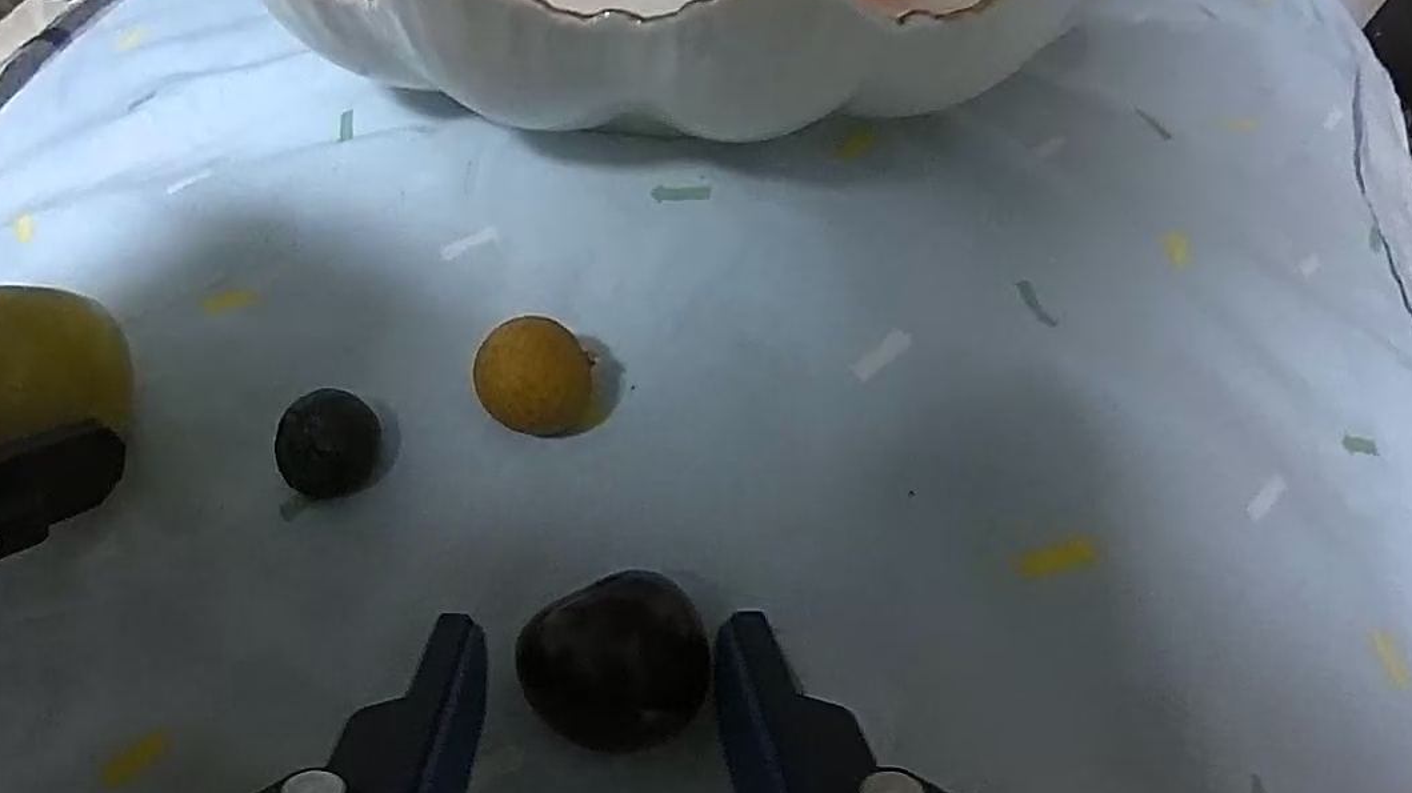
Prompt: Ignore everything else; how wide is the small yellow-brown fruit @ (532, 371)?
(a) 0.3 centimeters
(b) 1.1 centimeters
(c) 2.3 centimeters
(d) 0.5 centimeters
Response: c

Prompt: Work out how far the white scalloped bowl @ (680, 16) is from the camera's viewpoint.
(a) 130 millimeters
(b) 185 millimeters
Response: a

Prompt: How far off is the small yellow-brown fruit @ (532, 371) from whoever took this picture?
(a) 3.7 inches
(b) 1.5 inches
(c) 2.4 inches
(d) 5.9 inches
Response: d

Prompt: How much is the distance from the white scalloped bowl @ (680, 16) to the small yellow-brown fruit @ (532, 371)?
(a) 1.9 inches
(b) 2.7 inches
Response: b

